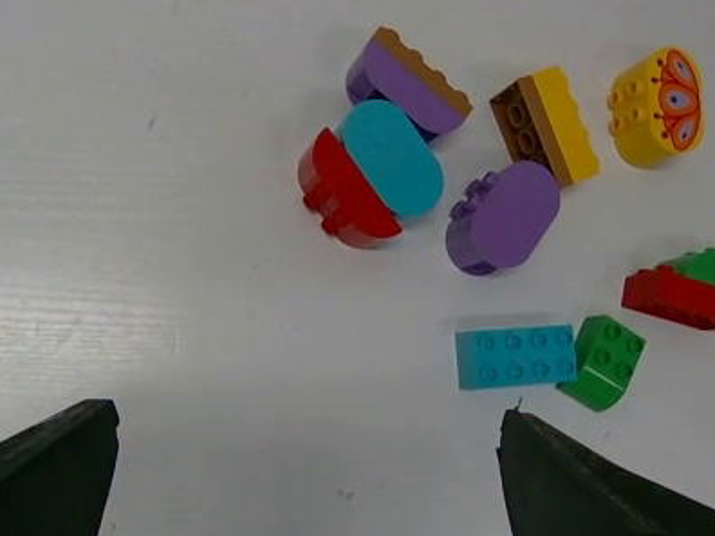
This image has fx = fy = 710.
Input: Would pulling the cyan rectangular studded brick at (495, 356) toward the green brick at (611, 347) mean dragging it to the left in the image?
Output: no
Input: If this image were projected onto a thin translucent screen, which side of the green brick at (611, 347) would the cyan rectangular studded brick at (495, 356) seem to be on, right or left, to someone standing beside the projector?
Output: left
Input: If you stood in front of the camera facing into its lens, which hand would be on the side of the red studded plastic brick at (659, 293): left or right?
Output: left
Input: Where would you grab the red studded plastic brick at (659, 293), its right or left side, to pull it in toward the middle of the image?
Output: left
